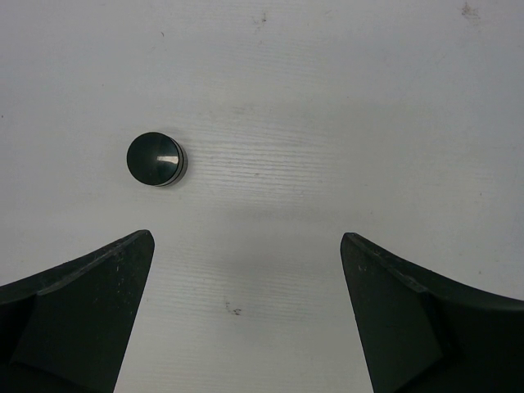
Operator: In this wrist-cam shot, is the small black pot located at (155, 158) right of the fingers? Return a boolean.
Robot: False
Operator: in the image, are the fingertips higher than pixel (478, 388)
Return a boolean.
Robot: True.
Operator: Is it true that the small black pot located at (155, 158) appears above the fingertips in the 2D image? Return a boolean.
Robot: True.
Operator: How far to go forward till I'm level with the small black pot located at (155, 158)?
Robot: The axial distance from the jaws to the small black pot located at (155, 158) is 0.115 meters.
